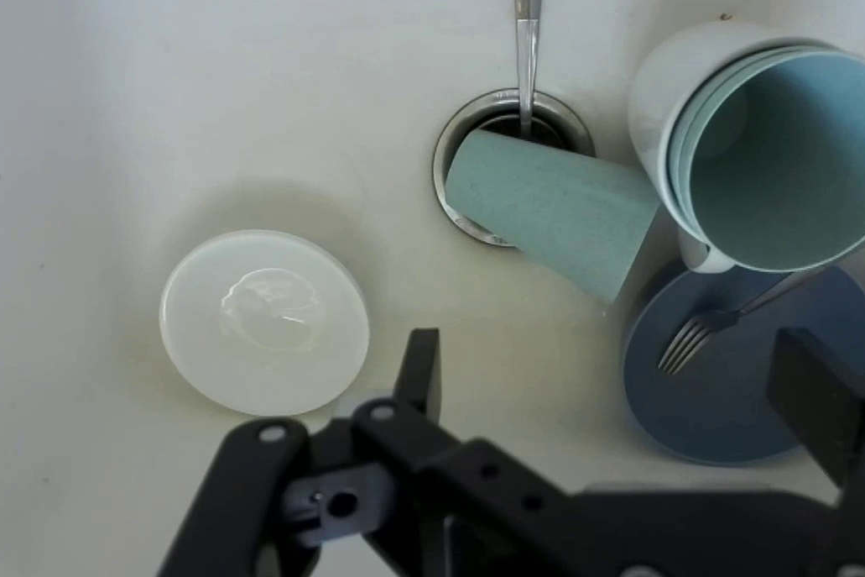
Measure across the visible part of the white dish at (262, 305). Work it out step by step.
True size: about 13.7 cm
Opposite edges: (160, 322), (367, 322)
Size in pixels = 367 - 160 = 207 px
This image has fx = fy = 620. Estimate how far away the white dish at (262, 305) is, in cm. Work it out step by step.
Depth = focal length * true size / size in pixels = 620 * 13.7 / 207 = 41.0 cm
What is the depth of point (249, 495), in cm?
9.2
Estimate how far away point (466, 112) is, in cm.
40.6
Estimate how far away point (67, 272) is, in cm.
38.4
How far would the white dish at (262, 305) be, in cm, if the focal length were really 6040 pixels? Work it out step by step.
Depth = focal length * true size / size in pixels = 6040 * 13.7 / 207 = 399.7 cm
